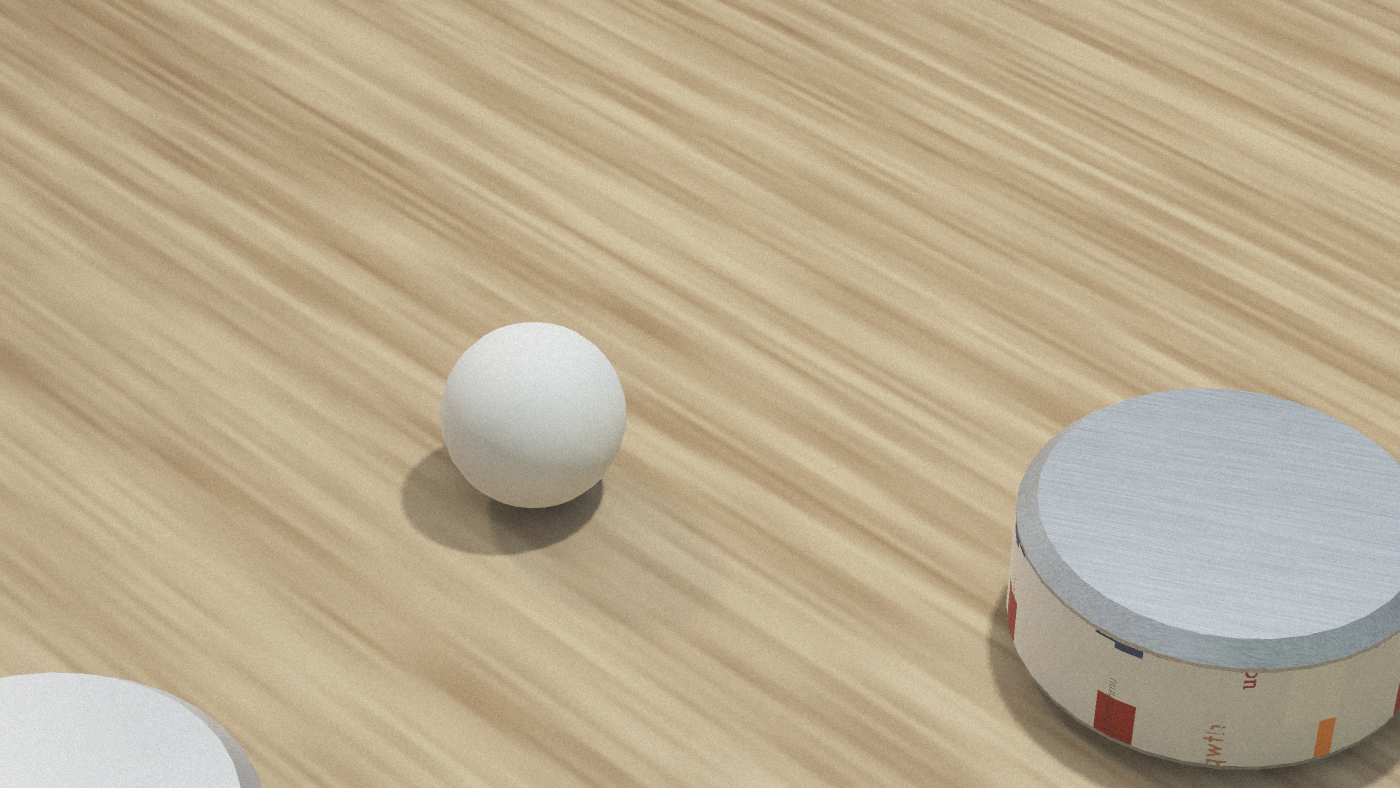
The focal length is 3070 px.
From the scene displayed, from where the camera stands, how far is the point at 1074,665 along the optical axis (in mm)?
602

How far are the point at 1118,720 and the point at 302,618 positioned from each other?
0.555 ft

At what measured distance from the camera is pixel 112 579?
0.646m

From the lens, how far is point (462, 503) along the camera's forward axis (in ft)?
2.186

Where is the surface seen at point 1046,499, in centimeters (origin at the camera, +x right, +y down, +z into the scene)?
(6.9, 2.1, 61.5)

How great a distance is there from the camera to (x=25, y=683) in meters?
0.571

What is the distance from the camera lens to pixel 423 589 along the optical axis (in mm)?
644

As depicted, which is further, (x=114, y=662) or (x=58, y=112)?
(x=58, y=112)

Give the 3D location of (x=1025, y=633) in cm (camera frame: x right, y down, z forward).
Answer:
(6.5, 4.8, 61.7)

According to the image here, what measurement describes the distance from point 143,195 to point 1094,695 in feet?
0.939

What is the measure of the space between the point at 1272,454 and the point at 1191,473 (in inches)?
0.72

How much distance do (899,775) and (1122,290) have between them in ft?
0.565

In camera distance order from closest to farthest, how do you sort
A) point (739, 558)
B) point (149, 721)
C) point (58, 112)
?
1. point (149, 721)
2. point (739, 558)
3. point (58, 112)

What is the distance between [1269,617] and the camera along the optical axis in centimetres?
58.8

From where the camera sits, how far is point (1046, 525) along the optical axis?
1.996 ft

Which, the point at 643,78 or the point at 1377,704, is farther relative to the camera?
the point at 643,78

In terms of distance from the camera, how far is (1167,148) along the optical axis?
2.549 ft

